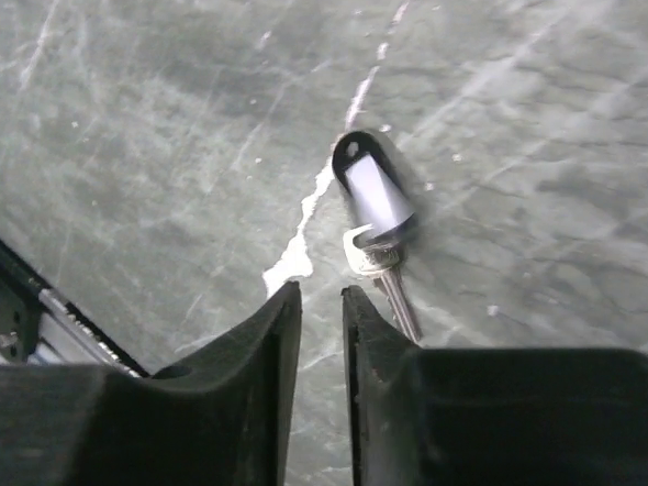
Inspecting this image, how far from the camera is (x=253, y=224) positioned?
7.97 inches

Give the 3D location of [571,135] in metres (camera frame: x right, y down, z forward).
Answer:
(0.079, -0.034, 0.134)

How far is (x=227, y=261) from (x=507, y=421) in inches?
7.68

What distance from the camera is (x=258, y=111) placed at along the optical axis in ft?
0.61

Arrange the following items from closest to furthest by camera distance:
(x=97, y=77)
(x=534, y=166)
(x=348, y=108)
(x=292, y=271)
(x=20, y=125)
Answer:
(x=534, y=166) → (x=348, y=108) → (x=292, y=271) → (x=97, y=77) → (x=20, y=125)

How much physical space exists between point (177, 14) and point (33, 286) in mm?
222

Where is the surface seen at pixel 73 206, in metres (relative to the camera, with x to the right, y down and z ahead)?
(-0.151, -0.022, 0.264)

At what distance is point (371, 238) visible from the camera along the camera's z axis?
16.4cm

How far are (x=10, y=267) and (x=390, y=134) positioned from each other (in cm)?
29.8

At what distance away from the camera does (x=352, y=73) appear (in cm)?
16.2

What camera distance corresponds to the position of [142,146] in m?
0.22

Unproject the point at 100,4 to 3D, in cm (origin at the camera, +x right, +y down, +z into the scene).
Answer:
(-10.9, -11.6, 21.2)

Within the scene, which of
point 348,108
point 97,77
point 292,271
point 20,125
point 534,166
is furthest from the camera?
point 20,125

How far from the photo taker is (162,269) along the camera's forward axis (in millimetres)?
241

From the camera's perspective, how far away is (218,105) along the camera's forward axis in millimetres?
194

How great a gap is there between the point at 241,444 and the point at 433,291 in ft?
0.41

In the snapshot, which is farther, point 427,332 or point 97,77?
point 97,77

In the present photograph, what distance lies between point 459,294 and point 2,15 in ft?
0.95

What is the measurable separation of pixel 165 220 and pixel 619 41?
206 mm

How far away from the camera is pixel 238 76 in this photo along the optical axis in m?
0.19

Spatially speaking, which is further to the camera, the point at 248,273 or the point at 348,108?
the point at 248,273

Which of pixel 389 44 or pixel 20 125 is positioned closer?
pixel 389 44

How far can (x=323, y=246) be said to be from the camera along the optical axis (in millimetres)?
188
